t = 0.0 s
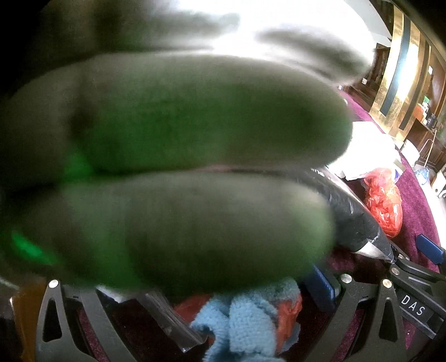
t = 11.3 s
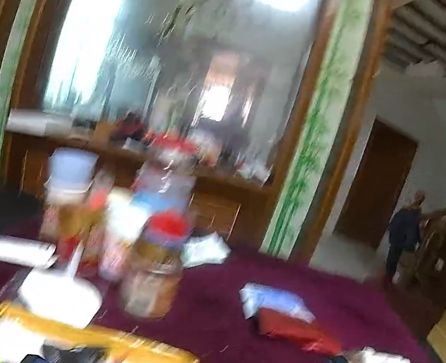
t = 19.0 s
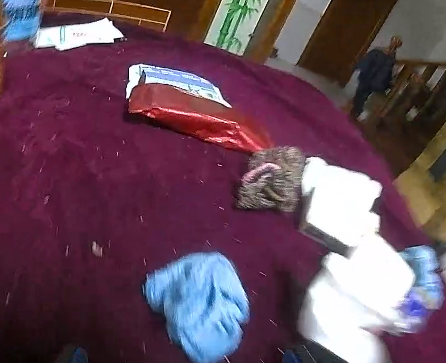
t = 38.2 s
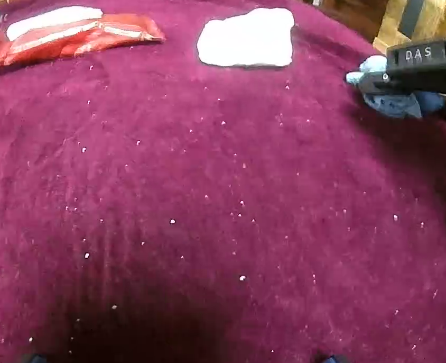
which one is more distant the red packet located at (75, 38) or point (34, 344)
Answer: the red packet located at (75, 38)
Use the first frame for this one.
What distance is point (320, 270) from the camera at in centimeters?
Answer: 7.1 cm
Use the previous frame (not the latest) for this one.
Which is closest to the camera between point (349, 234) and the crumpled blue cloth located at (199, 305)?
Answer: the crumpled blue cloth located at (199, 305)
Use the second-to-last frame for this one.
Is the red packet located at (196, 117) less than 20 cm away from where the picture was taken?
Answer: nope
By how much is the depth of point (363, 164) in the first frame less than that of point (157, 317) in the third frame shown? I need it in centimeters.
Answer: 6.4 cm
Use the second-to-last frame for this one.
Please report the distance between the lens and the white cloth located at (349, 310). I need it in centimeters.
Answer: 19.6 cm
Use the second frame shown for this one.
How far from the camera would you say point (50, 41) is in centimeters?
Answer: 134.8 cm
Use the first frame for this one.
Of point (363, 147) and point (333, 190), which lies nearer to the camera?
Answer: point (333, 190)
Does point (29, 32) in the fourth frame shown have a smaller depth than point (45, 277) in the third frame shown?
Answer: nope
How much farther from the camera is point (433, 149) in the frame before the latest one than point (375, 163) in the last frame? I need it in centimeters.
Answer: 168.3 cm
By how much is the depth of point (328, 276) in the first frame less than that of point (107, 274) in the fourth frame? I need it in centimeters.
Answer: 6.0 cm
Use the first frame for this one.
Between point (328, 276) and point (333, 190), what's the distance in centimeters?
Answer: 4.4 cm
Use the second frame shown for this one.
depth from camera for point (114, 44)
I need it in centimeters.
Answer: 140.3 cm
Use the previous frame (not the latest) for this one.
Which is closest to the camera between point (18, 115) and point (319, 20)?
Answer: point (18, 115)
